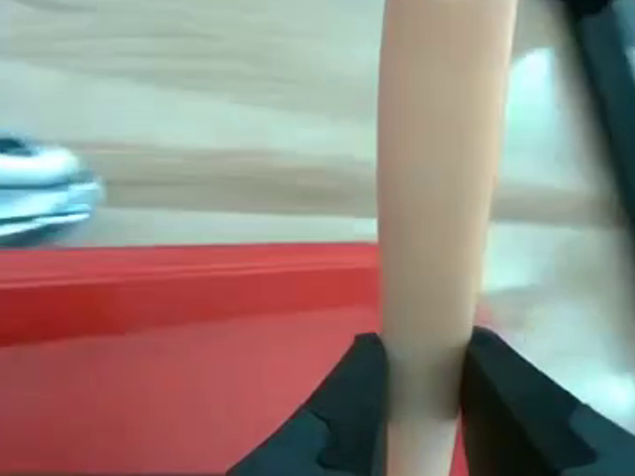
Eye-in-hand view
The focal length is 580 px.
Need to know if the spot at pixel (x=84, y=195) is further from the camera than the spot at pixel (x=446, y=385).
yep
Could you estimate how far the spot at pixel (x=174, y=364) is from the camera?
18.2 centimeters
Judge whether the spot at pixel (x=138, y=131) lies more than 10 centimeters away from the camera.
yep
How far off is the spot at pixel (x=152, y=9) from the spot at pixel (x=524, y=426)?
21.0 centimeters
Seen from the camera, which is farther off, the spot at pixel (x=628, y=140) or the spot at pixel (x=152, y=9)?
the spot at pixel (x=628, y=140)
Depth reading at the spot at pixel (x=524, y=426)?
6.5 centimeters
